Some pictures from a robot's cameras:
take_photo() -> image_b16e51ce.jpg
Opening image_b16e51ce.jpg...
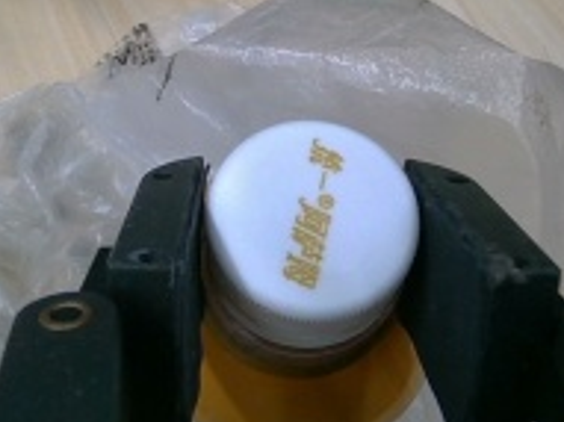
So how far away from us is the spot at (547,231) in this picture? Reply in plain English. From the lens, the spot at (547,231) is about 13.6cm away.
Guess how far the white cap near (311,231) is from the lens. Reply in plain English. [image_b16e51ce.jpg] The camera depth at the white cap near (311,231) is 7.1cm.
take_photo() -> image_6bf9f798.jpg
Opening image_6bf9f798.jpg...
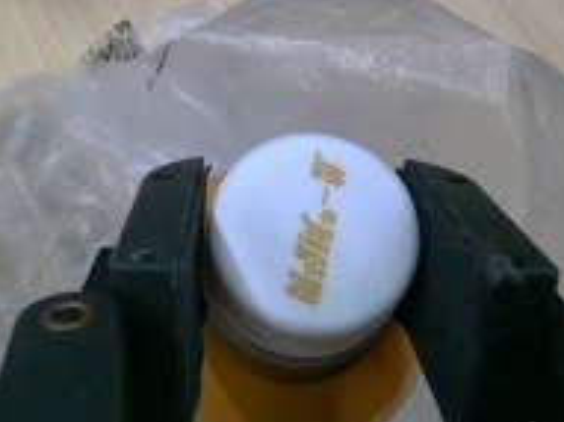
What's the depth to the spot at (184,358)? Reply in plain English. The camera sees the spot at (184,358) at a depth of 7.4cm.
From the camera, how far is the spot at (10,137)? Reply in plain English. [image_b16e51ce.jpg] The spot at (10,137) appears at a camera distance of 20.5cm.
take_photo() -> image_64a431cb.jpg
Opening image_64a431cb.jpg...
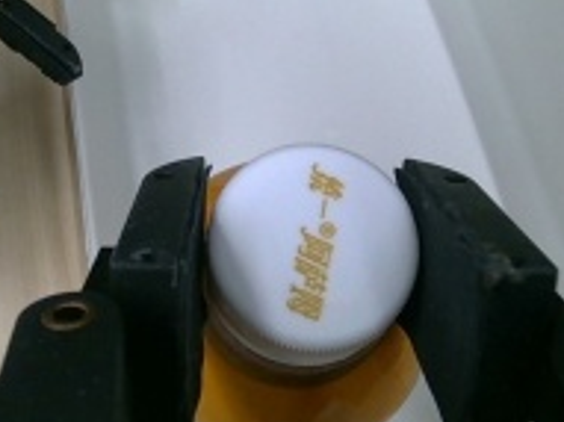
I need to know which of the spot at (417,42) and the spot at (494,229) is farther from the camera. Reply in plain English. As for the spot at (417,42) and the spot at (494,229), the farther away is the spot at (417,42).
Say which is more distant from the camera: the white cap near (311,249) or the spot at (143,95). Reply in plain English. In terms of distance to the camera, between the white cap near (311,249) and the spot at (143,95) the larger belongs to the spot at (143,95).
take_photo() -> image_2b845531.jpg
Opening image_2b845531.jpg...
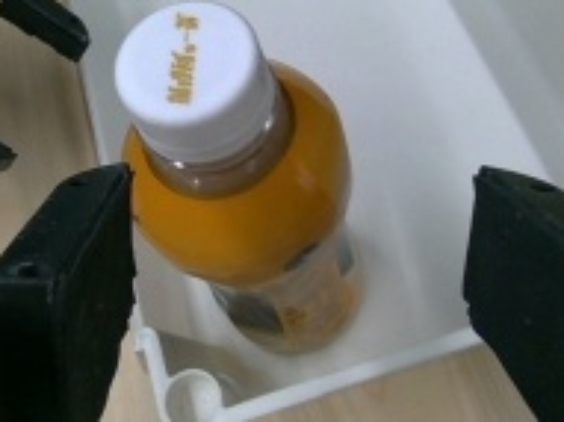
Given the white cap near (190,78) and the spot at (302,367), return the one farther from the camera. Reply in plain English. Of the white cap near (190,78) and the spot at (302,367), the one with the larger depth is the spot at (302,367).
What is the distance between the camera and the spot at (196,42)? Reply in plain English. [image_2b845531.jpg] The camera's distance to the spot at (196,42) comes out to 12.2cm.
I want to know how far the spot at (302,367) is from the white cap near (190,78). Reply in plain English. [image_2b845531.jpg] Measured point to point, the spot at (302,367) and the white cap near (190,78) are 16.9cm apart.
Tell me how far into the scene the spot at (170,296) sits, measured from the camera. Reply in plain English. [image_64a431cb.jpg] The spot at (170,296) appears at a camera distance of 7.0cm.
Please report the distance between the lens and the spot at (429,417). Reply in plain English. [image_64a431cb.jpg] The z-distance from the camera to the spot at (429,417) is 26.7cm.
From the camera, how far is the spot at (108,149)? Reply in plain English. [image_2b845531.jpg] The spot at (108,149) appears at a camera distance of 28.0cm.
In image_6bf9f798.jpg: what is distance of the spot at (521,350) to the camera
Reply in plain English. From the lens, the spot at (521,350) is about 7.4cm away.
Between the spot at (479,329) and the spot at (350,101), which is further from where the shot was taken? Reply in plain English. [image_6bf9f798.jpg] When the spot at (350,101) and the spot at (479,329) are compared by camera distance, the farther is the spot at (350,101).
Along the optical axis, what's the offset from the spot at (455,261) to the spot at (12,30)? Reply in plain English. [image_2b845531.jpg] The distance from the camera to the spot at (12,30) minus the distance to the spot at (455,261) comes out to 8.2cm.
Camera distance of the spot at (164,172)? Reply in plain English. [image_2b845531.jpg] The range from the camera to the spot at (164,172) is 13.9cm.
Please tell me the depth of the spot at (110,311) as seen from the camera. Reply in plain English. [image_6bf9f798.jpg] The spot at (110,311) lies at roughly 6.8cm from the camera.
